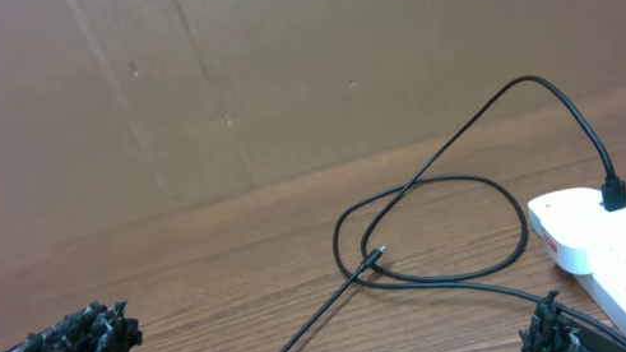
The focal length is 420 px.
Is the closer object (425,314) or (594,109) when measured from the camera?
(425,314)

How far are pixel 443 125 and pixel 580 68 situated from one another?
20.4cm

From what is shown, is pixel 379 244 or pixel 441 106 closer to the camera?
pixel 379 244

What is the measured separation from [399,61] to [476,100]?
12.6 cm

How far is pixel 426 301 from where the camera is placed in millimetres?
338

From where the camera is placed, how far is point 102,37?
1.917 feet

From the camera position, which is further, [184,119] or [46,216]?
[46,216]

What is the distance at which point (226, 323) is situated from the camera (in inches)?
15.64

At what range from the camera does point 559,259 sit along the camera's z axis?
287 millimetres

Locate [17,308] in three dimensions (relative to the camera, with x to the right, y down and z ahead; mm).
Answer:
(-399, 178, 569)

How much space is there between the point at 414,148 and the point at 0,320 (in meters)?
0.606

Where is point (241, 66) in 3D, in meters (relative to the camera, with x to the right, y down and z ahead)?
(-0.101, -0.155, 0.590)

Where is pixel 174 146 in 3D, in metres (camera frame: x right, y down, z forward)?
(-0.214, -0.046, 0.645)

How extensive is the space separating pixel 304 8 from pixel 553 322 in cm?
53.8

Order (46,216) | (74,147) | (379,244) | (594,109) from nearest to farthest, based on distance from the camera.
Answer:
(379,244) → (594,109) → (74,147) → (46,216)

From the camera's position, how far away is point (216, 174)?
0.661 m

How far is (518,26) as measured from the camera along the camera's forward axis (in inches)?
21.48

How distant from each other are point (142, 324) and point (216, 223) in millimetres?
185

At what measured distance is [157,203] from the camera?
2.254ft

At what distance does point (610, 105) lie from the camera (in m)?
0.526

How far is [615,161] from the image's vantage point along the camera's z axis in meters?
0.419

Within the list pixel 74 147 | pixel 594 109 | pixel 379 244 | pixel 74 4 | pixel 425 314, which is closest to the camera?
pixel 425 314

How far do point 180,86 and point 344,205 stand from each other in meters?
0.299
